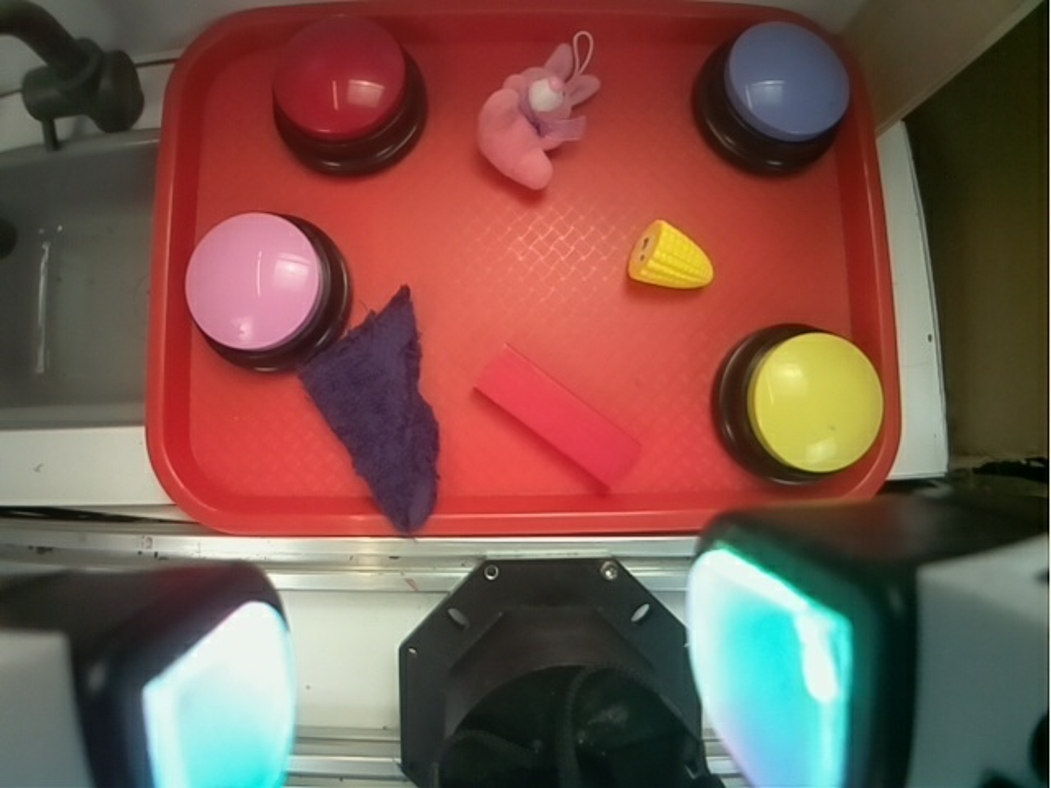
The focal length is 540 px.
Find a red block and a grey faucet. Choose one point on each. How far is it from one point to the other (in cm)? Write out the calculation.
Red block: pixel (557, 416), depth ≈ 28.7 cm
Grey faucet: pixel (66, 74), depth ≈ 26.7 cm
Difference in the image plane ≈ 32.9 cm
Depth difference = 28.7 − 26.7 = 2.0 cm
Total distance = √(difference in the image plane² + depth difference²) = √(32.9² + 2.0²) = 33.0 cm
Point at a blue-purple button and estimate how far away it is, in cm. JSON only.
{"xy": [787, 79], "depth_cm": 27.5}
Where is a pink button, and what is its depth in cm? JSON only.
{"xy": [255, 279], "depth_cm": 26.6}
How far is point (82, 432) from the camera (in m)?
0.293
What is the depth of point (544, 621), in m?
0.254
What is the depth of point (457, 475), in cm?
29.3
